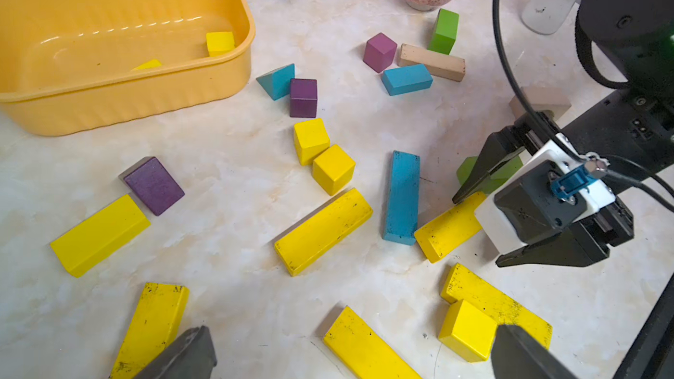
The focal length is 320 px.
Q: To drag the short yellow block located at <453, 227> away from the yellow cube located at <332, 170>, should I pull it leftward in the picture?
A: no
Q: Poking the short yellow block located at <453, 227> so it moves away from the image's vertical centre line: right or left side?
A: left
